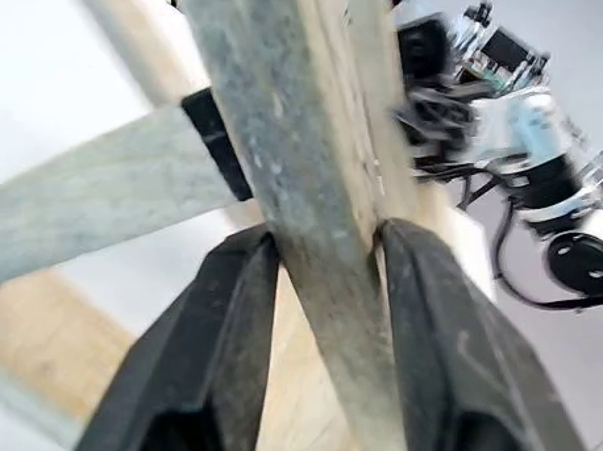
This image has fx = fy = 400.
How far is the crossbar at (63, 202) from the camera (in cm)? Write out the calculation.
Physical span ~ 3.0 cm
Edges: (48, 160), (81, 253)
Apparent span = sqrt((81 - 48)**2 + (253 - 160)**2) = 99 px
Distance from the camera = focal length * physical span / apparent span = 400 * 3.0 / 99 = 12.1 cm
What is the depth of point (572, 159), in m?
0.342
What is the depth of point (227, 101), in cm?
7.7
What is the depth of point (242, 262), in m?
0.075
